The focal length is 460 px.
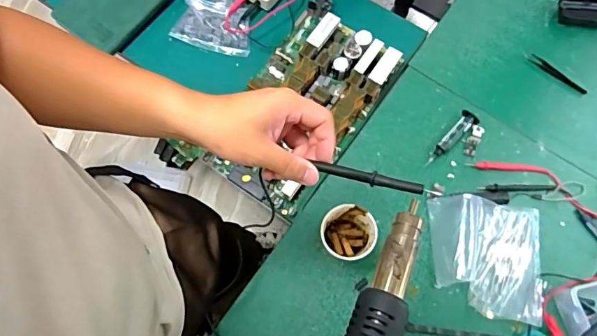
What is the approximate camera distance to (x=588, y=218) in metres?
0.714

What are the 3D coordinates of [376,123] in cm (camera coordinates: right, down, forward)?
(12.9, -7.3, 76.6)

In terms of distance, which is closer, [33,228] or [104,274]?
[33,228]

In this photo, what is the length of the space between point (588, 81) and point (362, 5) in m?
0.400

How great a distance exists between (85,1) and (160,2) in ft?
0.473

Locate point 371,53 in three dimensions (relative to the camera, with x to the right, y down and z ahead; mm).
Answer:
(122, -192, 770)

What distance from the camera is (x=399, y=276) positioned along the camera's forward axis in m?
0.332

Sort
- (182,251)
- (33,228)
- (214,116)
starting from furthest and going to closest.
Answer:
(182,251), (214,116), (33,228)

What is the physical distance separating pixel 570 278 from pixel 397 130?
0.320 meters

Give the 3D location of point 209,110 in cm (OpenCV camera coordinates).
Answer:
(-7.7, -5.0, 39.2)

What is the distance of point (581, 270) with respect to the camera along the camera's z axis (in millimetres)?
694

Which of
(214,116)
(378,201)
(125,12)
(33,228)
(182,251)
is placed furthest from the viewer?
(125,12)

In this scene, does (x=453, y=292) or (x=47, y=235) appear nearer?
(x=47, y=235)

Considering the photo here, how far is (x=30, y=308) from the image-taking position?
0.270 metres

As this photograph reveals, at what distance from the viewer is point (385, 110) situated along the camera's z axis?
2.520ft

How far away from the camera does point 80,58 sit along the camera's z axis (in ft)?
1.297

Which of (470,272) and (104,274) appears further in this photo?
(470,272)

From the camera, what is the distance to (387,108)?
769 millimetres

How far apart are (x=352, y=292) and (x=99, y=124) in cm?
42.7

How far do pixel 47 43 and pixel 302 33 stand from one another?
0.495 m

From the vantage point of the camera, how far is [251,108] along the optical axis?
39.2 cm

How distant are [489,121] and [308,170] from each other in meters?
0.471

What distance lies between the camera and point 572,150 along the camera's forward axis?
0.750 metres
